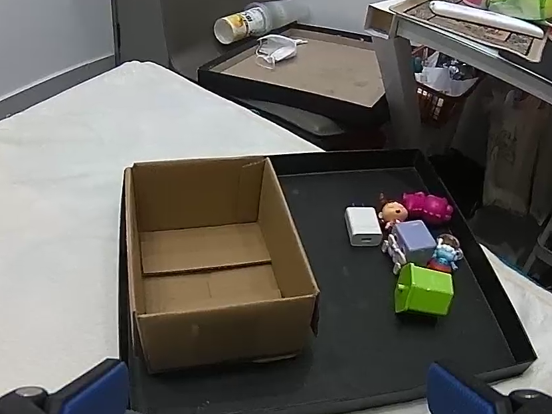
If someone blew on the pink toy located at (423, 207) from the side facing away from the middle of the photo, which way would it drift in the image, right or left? Left
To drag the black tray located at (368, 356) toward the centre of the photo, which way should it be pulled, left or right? Left
